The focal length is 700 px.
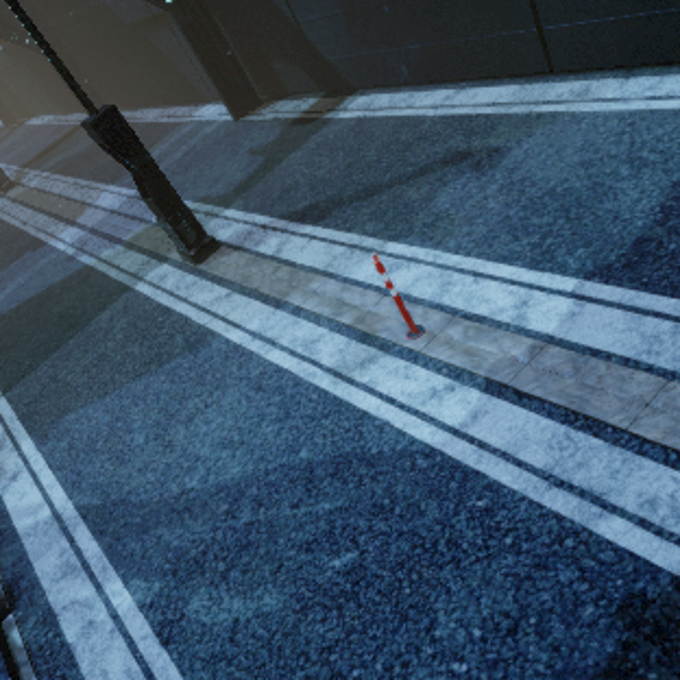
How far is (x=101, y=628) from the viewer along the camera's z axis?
629cm

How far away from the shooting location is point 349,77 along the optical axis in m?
14.7

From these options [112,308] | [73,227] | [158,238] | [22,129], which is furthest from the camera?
[22,129]

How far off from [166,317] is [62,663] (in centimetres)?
588

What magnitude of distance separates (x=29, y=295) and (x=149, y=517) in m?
9.94

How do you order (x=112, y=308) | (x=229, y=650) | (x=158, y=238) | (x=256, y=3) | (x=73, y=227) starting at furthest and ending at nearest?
(x=73, y=227)
(x=256, y=3)
(x=158, y=238)
(x=112, y=308)
(x=229, y=650)

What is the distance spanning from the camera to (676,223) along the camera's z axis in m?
6.65

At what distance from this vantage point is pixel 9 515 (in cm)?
882

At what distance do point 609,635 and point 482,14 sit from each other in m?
9.50

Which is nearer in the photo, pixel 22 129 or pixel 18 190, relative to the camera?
pixel 18 190

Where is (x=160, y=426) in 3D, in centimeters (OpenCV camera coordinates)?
(-218, 110, 863)

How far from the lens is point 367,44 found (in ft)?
44.5

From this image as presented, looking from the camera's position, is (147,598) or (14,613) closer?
(147,598)

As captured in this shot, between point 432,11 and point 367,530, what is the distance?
9029 millimetres

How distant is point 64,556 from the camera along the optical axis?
7503 mm

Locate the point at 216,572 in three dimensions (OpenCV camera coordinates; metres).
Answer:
(-1.11, 2.10, 6.10)

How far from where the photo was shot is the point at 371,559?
17.4 feet

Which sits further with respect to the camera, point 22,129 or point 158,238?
point 22,129

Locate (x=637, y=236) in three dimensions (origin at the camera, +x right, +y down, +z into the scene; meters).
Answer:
(2.86, -0.95, 6.80)

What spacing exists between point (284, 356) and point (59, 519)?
3.24m

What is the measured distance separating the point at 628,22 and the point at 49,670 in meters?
9.72

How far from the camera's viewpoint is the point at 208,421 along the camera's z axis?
8151 mm

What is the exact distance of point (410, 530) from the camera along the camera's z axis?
210 inches
